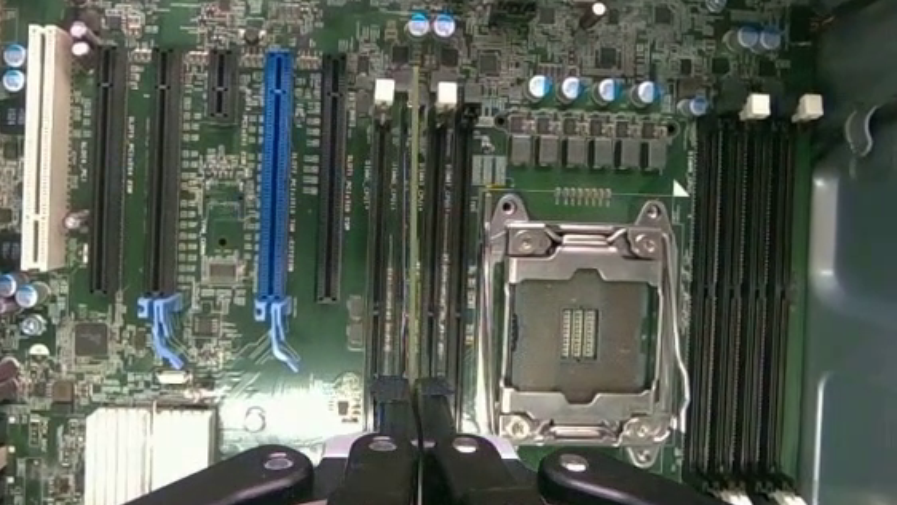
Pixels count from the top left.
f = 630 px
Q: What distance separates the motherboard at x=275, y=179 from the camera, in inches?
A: 9.1 in
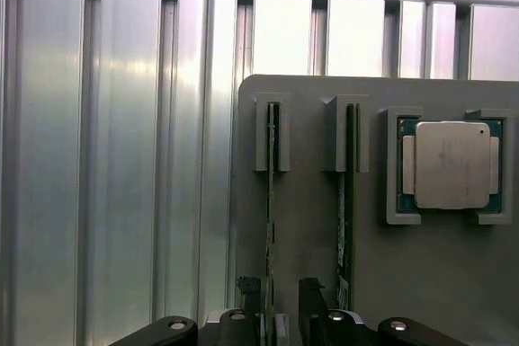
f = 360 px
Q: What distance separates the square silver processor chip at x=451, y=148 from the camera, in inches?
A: 6.7 in
